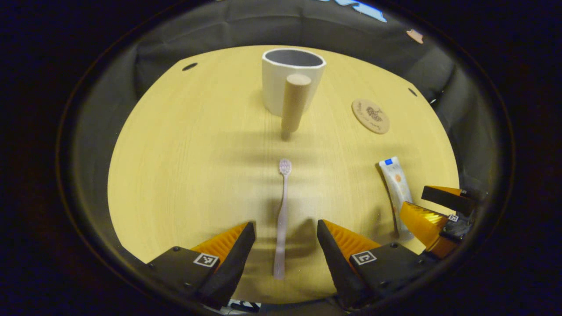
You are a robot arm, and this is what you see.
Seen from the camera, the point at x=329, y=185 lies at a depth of 173 millimeters.
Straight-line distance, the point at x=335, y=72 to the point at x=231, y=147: 322 millimeters.
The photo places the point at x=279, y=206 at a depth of 159 millimeters.
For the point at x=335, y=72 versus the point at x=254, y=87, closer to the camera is the point at x=254, y=87.
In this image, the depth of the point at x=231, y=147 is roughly 182 millimeters.
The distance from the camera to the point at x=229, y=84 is 231 millimeters.
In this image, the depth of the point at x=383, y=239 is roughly 145 millimeters.
